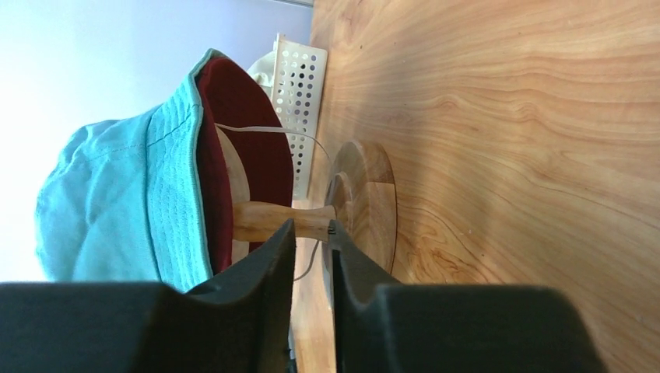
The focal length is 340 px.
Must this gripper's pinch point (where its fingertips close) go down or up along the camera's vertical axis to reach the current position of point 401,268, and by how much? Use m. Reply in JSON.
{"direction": "down", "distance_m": 0.036}

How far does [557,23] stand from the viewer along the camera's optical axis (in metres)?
0.117

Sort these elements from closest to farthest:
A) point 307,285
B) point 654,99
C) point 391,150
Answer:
point 654,99, point 391,150, point 307,285

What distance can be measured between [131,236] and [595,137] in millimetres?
210

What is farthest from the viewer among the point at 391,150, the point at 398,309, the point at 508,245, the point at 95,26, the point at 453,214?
the point at 95,26

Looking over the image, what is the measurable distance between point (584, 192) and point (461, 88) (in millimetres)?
87

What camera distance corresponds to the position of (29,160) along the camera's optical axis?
793mm

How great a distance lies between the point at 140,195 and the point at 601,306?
203mm

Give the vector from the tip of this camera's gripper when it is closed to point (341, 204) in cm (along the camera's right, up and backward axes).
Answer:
(1.8, 0.2, -13.4)

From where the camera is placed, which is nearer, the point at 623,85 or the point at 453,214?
the point at 623,85

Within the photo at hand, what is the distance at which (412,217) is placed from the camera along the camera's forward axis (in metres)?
0.211

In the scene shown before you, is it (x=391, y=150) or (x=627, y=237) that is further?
(x=391, y=150)

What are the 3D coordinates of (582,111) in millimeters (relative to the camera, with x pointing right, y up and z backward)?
(81, 23, -105)

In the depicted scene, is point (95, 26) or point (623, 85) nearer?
point (623, 85)

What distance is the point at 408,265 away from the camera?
0.688 ft

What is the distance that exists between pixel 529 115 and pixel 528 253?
0.052 meters

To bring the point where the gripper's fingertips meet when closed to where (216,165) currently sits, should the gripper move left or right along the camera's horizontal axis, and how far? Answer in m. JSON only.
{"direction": "left", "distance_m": 0.053}

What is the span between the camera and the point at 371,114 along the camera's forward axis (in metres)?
0.306

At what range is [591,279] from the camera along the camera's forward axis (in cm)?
9.7

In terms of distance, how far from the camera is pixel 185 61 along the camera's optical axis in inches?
31.50

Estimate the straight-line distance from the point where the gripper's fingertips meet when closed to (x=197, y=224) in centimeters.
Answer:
6.2

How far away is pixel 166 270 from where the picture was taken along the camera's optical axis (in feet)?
0.578

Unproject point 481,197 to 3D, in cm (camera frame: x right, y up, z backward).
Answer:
(6.9, -0.6, -14.8)

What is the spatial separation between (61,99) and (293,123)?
1.989ft

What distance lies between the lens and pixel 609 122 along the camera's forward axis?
96 millimetres

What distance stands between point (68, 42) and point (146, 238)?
823 mm

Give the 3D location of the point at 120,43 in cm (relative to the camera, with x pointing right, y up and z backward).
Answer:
(-47.7, 32.7, -76.5)
